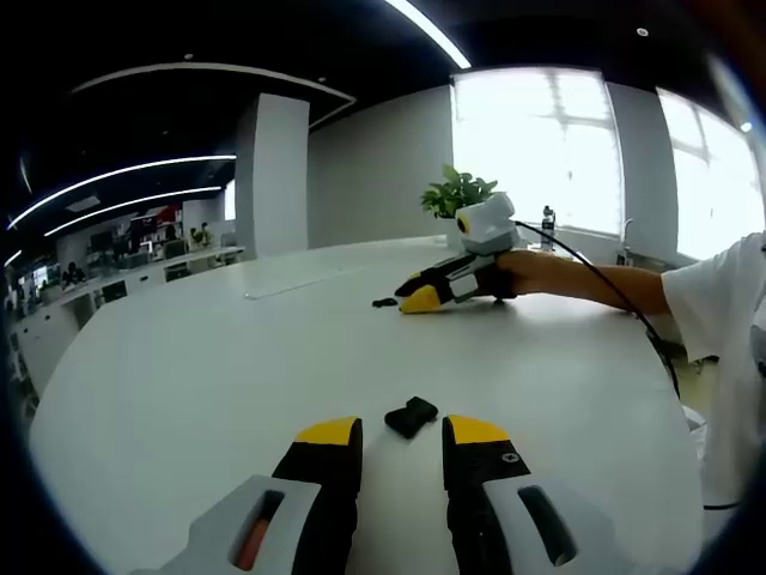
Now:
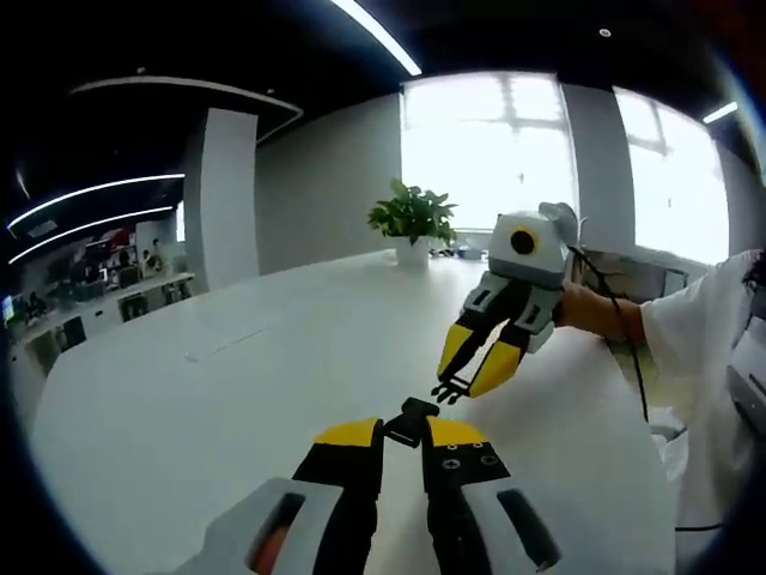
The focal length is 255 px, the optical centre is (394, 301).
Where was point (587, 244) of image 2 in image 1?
[630, 247]
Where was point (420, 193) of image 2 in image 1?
[471, 179]
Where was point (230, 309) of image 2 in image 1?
[287, 268]
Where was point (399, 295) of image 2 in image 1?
hidden
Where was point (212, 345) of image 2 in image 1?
[271, 290]
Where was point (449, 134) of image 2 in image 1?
[500, 128]
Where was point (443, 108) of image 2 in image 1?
[493, 101]
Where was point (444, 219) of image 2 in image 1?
hidden
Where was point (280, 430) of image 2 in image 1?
[336, 341]
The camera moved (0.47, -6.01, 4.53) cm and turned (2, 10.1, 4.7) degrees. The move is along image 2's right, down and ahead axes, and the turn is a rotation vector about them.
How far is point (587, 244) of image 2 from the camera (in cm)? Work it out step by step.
Same point in image 1: (630, 247)
Lens distortion: too large to triangulate
Depth by eye ≈ 174.0 cm
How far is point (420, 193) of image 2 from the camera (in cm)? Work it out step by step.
Same point in image 1: (471, 179)
Lens distortion: too large to triangulate
Depth by eye ≈ 104.6 cm
